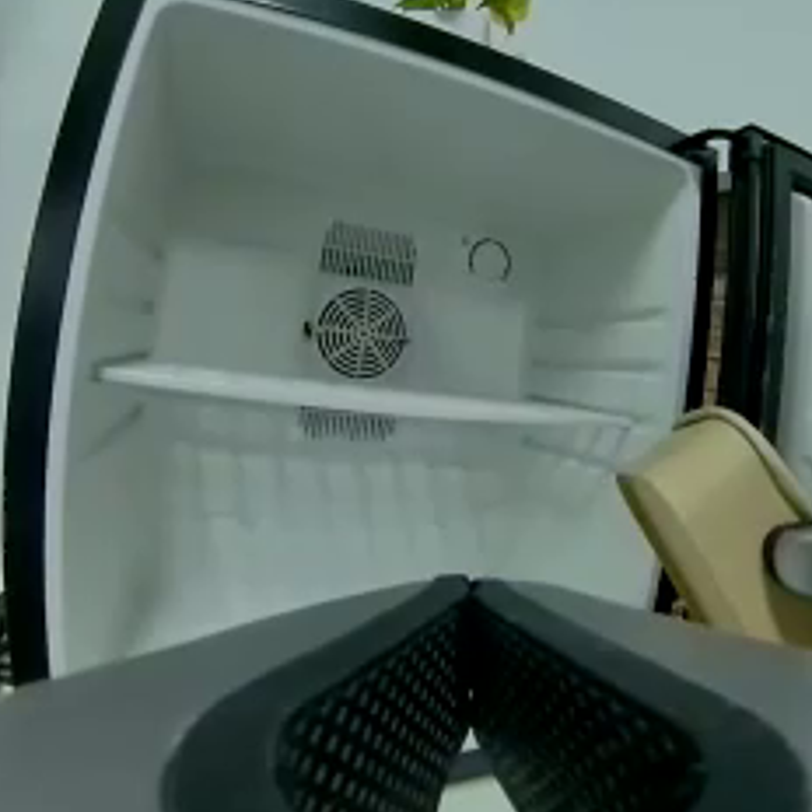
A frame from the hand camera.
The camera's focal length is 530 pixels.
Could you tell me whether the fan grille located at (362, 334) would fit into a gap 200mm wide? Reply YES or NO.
YES
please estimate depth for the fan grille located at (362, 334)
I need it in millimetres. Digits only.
464
